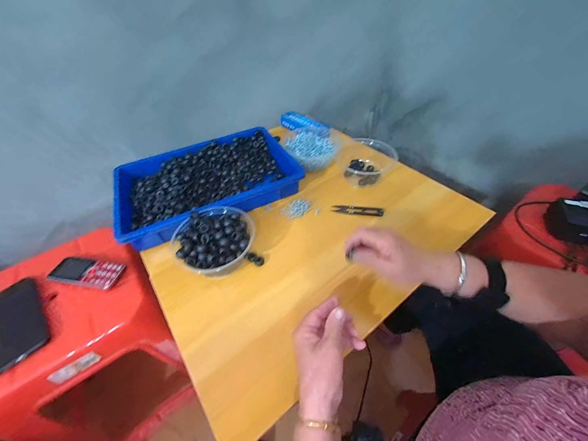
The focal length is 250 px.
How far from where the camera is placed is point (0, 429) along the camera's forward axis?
38.9 centimetres

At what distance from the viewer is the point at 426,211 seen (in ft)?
1.842

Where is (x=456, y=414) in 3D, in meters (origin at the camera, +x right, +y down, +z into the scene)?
(0.190, 0.226, 0.292)

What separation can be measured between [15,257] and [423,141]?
127.6cm

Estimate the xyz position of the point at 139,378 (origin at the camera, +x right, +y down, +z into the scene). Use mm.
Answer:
(-419, 430, 680)

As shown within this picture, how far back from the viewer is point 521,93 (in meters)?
0.599

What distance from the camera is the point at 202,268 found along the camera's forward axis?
15.32 inches

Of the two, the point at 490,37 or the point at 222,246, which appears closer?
the point at 222,246

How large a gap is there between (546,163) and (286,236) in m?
0.816

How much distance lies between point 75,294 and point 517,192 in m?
1.258

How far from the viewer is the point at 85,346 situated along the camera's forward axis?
16.30 inches

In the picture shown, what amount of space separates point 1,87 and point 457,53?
0.980 meters

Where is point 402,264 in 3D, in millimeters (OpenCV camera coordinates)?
(141, 57, 324)

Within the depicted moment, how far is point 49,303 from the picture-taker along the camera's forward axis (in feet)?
1.439

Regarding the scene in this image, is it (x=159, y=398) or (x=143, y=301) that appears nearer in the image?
(x=143, y=301)

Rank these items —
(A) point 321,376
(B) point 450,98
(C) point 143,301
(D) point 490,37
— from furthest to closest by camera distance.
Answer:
(B) point 450,98
(D) point 490,37
(C) point 143,301
(A) point 321,376

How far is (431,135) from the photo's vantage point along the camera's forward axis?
37.39 inches

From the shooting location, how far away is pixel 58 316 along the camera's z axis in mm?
425

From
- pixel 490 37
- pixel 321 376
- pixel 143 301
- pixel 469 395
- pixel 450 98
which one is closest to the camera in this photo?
pixel 321 376

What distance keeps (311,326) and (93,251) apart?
1.554 feet

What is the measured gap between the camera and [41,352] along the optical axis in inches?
15.47

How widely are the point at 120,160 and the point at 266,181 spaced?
1.132ft
